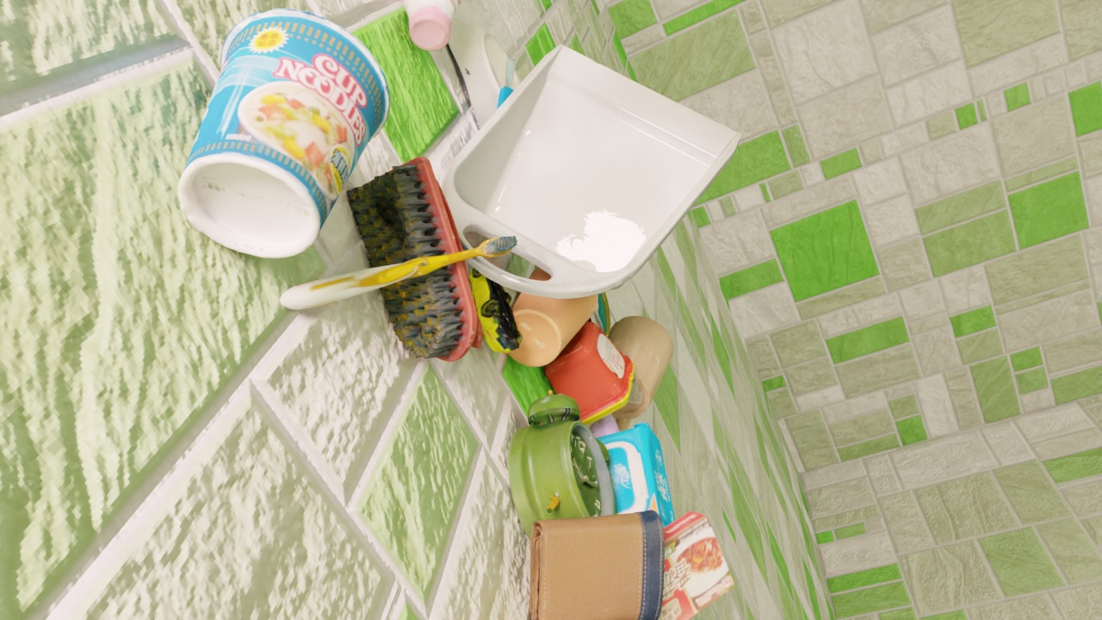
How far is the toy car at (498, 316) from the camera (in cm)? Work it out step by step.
Edges: (475, 269), (498, 352)
Real size across the line of sight ~ 7.7 cm
Apparent size = sqrt((498 - 475)**2 + (352 - 269)**2) = 86 px
Focal length ~ 790 px
Distance = focal length * real size / apparent size = 790 * 7.7 / 86 = 70.7 cm
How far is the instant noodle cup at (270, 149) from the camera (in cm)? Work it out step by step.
Edges: (322, 17), (245, 254)
Real size across the line of sight ~ 13.6 cm
Apparent size = sqrt((322 - 245)**2 + (254 - 17)**2) = 249 px
Distance = focal length * real size / apparent size = 790 * 13.6 / 249 = 43.1 cm
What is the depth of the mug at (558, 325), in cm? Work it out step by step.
Edges: (512, 308), (597, 308)
Real size across the line of sight ~ 8.4 cm
Apparent size = 597 - 512 = 85 px
Distance = focal length * real size / apparent size = 790 * 8.4 / 85 = 78.1 cm
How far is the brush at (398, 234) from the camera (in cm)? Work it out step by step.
Edges: (386, 172), (453, 361)
Real size across the line of sight ~ 14.6 cm
Apparent size = sqrt((453 - 386)**2 + (361 - 172)**2) = 201 px
Distance = focal length * real size / apparent size = 790 * 14.6 / 201 = 57.4 cm
